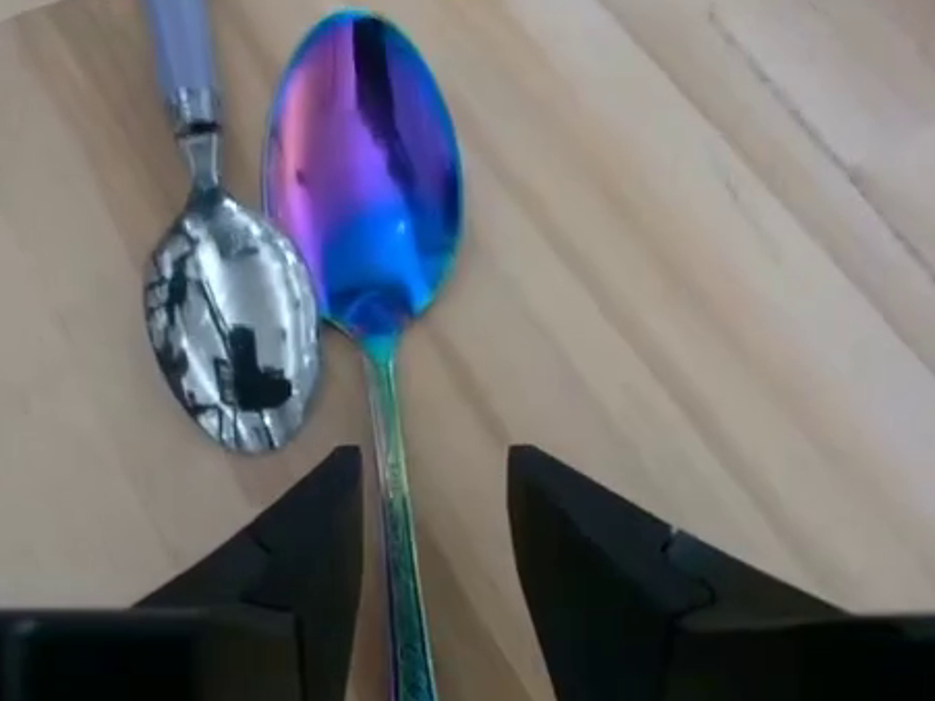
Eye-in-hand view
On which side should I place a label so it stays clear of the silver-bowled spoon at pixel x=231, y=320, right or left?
right

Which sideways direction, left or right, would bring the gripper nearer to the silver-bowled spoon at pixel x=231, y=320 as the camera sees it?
left

